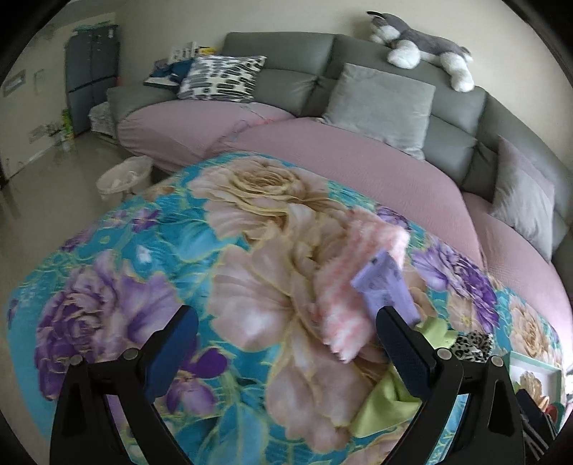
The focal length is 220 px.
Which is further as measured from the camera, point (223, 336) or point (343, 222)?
point (343, 222)

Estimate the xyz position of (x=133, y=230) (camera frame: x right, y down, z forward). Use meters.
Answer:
(-0.195, -0.020, 0.234)

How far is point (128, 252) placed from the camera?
0.694ft

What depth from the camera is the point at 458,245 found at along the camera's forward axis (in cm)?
34.1

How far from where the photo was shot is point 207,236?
0.800 ft

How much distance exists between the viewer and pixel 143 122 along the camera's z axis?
27.32 inches

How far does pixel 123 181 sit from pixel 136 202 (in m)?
0.60

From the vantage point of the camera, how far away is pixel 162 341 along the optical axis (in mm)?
72

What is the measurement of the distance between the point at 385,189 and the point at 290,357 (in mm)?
384

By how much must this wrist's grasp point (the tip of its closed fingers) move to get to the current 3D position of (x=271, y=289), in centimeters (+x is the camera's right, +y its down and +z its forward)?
(-1.3, 0.8, 8.6)

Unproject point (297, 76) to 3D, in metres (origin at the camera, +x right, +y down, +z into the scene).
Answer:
(0.056, -0.835, 0.845)

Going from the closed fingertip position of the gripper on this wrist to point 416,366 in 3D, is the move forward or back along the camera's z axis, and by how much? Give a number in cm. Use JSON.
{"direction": "back", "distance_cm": 6.5}

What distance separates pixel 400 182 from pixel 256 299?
0.44 m

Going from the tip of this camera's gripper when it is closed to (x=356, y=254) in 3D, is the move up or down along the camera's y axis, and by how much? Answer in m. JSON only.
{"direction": "up", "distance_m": 0.026}

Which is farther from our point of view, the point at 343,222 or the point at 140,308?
the point at 343,222

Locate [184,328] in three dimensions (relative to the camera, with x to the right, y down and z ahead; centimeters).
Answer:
(-4.7, 3.8, 9.0)

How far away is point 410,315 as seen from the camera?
0.18m

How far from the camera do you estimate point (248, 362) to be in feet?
0.55

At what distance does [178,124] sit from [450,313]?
90.3 cm

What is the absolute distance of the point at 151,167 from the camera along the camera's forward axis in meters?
0.70

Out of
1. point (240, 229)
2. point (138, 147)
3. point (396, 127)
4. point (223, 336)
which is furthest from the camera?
point (138, 147)

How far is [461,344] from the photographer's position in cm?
15.3

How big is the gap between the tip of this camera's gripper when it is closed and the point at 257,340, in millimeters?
75

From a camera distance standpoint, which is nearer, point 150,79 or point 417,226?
point 417,226

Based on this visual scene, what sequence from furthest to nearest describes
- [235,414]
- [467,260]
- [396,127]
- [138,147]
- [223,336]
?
[138,147], [396,127], [467,260], [223,336], [235,414]

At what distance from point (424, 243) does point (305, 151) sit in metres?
0.33

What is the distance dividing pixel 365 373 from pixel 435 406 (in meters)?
0.15
